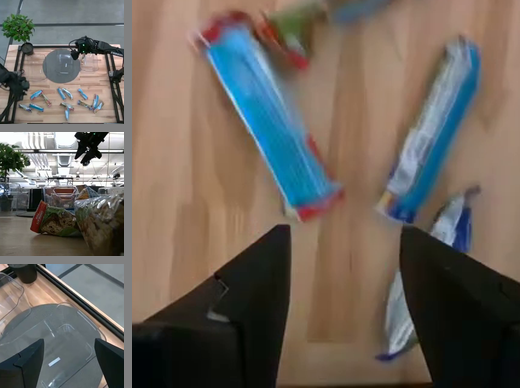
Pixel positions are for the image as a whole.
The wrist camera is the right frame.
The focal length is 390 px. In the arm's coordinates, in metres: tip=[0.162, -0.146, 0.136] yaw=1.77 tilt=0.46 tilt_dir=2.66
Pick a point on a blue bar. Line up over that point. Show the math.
Blue bar: at (271, 116)
Going straight down, the gripper lands at: (261, 205)
Offset right in the picture ~ 0.001 m
Offset up in the picture ~ 0.052 m
Picture right, in the arm's axes = (cos(yaw), sin(yaw)) = (cos(1.77), sin(1.77)) = (-0.198, 0.980)
Picture up, in the arm's axes = (-sin(yaw), cos(yaw)) = (-0.980, -0.198)
Move = offset right * picture right + offset up * picture up = 0.001 * (-0.198, 0.980) + 0.052 * (-0.980, -0.198) = (-0.051, -0.009) m
Target = tip + move = (0.162, -0.146) + (-0.051, -0.009) = (0.111, -0.155) m
Length of the move = sqrt((-0.051)**2 + (-0.009)**2) = 0.052 m
Lined up to begin with (within 0.02 m)? 0.052 >= 0.02, so no
